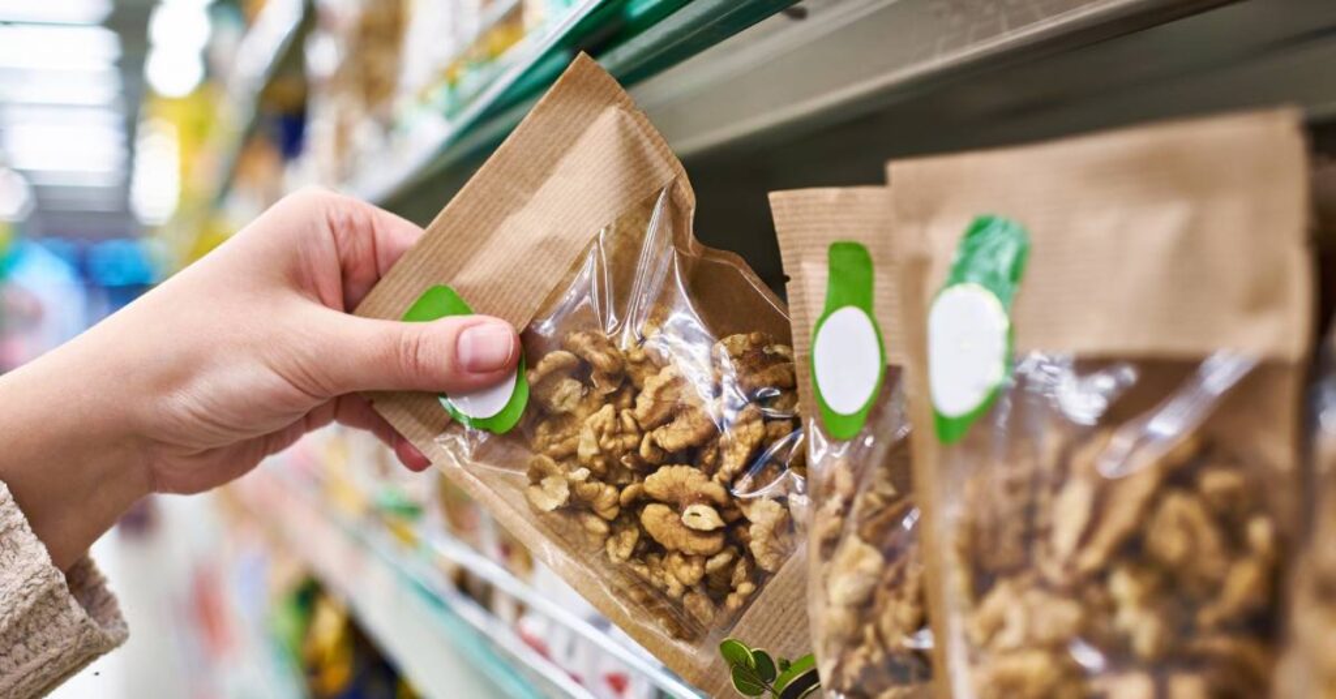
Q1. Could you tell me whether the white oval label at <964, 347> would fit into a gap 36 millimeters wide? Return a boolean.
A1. true

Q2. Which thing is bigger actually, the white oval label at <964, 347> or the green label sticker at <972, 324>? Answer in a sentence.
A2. Setting the white oval label at <964, 347> against the green label sticker at <972, 324>, the bigger one is the green label sticker.

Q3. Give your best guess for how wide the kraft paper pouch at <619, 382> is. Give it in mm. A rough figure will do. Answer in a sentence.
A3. The real-world width of the kraft paper pouch at <619, 382> is close to 136 millimeters.

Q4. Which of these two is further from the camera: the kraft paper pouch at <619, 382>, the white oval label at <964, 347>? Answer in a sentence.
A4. Between the kraft paper pouch at <619, 382> and the white oval label at <964, 347>, the object deeper in the scene is the kraft paper pouch.

